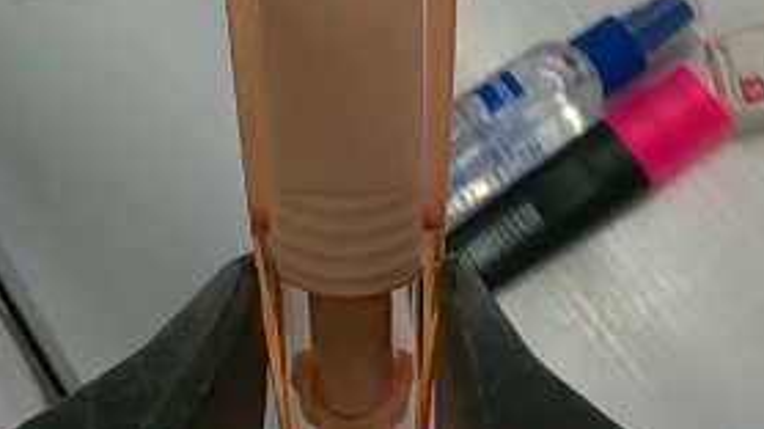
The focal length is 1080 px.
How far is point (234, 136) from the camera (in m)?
0.384
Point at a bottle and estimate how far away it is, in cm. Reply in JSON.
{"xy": [553, 89], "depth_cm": 34.1}
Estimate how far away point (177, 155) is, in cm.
38.6
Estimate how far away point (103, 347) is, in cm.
37.1
